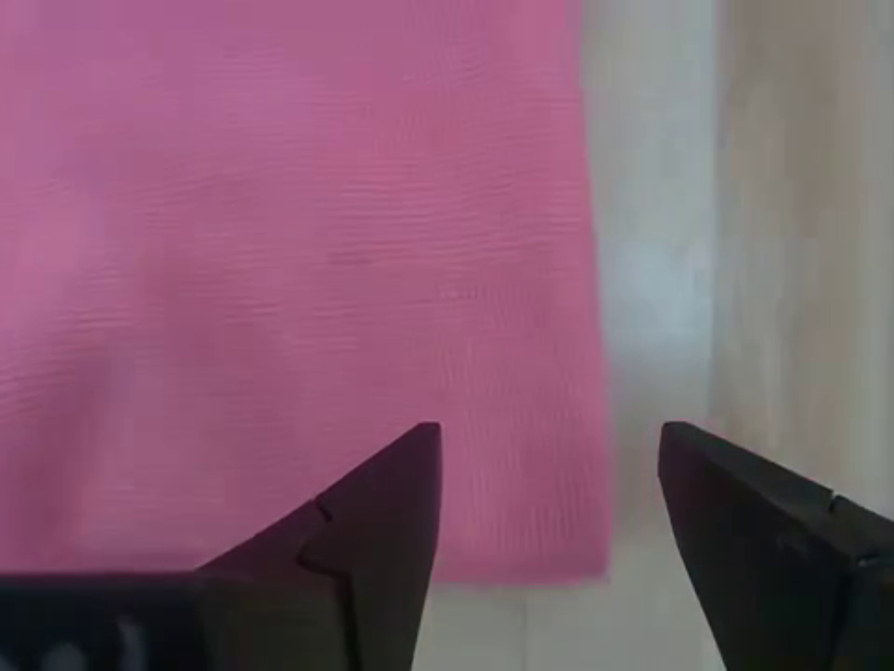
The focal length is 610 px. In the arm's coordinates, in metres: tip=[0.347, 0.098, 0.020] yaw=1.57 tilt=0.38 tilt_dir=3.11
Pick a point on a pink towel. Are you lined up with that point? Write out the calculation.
Pink towel: at (244, 263)
Going straight down, the gripper lands at: (538, 421)
Error right in the image ≈ -0.068 m
Error up in the image ≈ 0.037 m
Image right, in the arm's axes = (cos(yaw), sin(yaw)) = (cos(1.57), sin(1.57)) = (0.001, 1.000)
Image up, in the arm's axes = (-sin(yaw), cos(yaw)) = (-1.000, 0.001)
Move = error right · image right + error up · image up = -0.068 · (0.001, 1.000) + 0.037 · (-1.000, 0.001) = (-0.037, -0.068) m
Target = tip + move = (0.347, 0.098) + (-0.037, -0.068) = (0.310, 0.030) m
Distance to move = √((-0.037)² + (-0.068)²) = 0.077 m
Lined up (within 0.02 m)? 0.077 ≥ 0.02, so no
